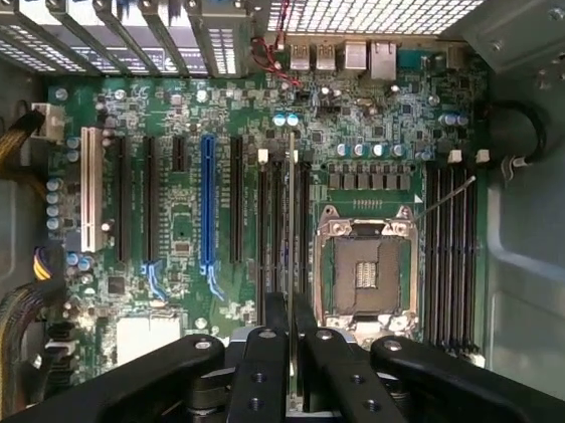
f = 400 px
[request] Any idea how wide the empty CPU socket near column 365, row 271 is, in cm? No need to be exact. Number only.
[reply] 5
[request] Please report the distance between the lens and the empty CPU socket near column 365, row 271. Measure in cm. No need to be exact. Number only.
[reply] 29
